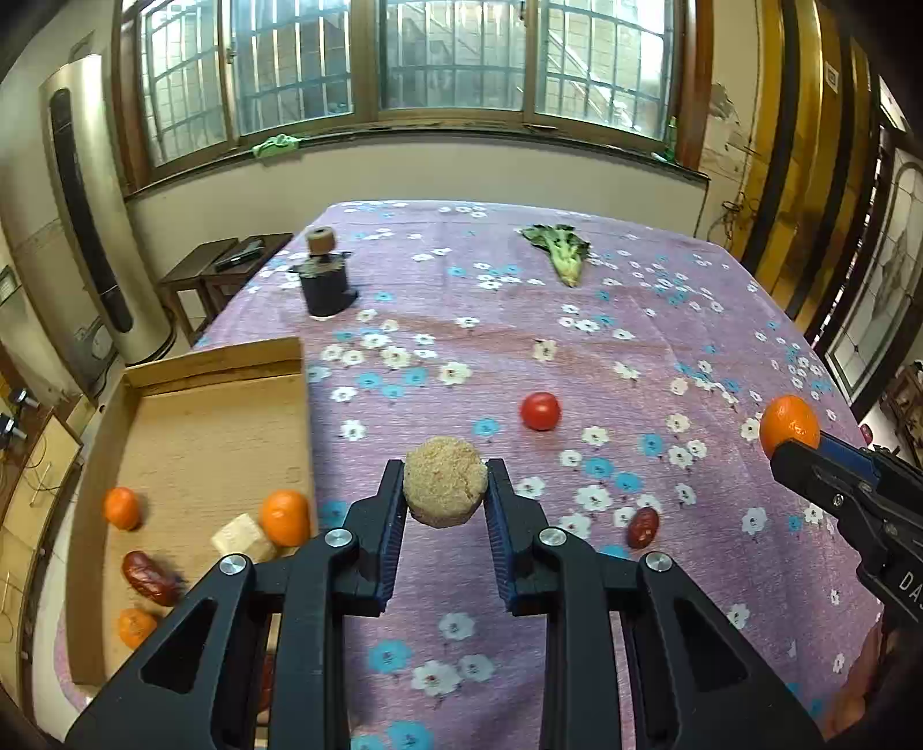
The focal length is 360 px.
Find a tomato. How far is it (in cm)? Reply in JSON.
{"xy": [540, 409], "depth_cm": 26.3}
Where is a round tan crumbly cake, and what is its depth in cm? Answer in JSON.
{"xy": [443, 472], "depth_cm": 10.3}
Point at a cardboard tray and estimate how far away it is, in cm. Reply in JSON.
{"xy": [203, 433], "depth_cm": 25.3}
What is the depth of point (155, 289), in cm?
144.2
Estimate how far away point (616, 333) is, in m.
0.364
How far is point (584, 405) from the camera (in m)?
0.289
